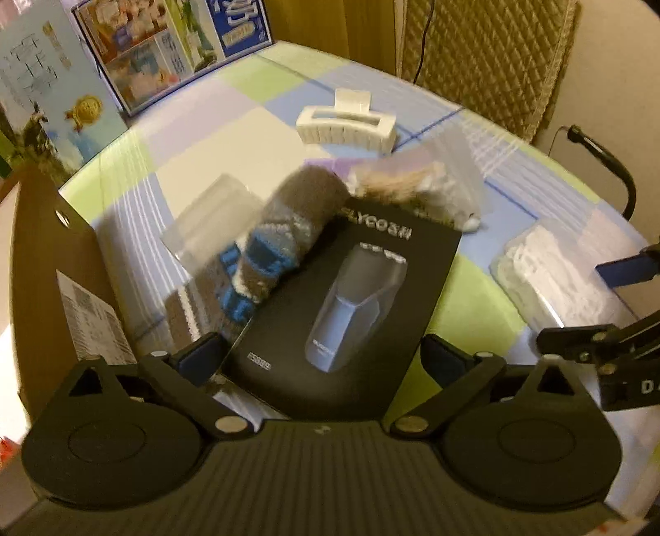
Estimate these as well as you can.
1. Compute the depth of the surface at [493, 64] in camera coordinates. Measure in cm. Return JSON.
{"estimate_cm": 50.3}
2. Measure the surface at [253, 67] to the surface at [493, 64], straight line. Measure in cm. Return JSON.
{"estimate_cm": 51.9}
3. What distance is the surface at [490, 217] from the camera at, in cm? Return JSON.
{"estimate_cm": 20.9}
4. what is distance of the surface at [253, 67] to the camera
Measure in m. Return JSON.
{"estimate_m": 0.394}
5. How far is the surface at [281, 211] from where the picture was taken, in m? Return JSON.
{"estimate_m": 0.145}
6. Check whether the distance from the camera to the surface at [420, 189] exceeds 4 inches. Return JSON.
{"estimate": true}
